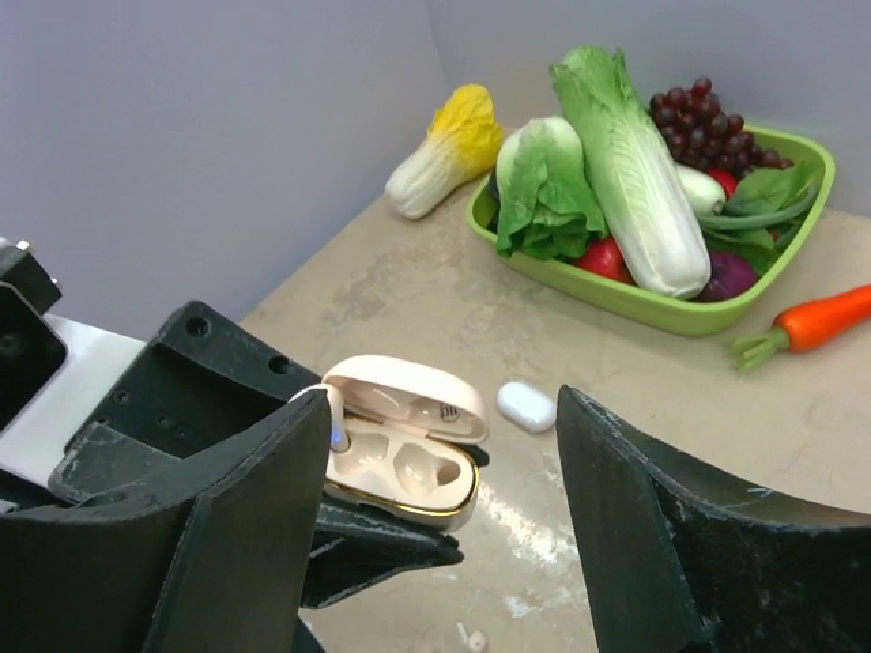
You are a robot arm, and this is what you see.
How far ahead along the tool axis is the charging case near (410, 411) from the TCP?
0.2 inches
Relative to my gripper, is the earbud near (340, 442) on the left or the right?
left
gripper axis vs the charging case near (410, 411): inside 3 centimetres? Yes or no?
yes
